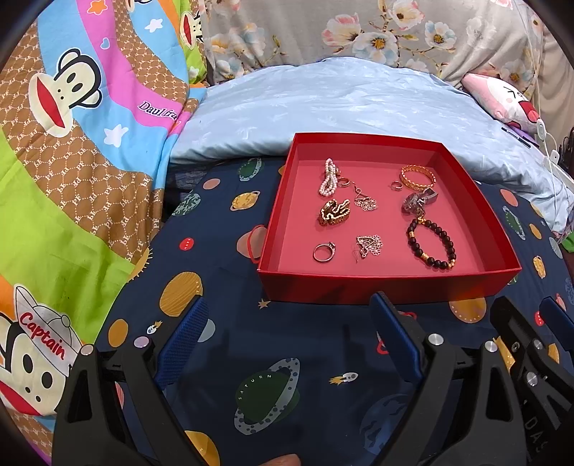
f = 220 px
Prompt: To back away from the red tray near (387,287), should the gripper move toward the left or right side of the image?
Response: Left

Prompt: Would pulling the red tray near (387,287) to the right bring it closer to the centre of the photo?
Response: No

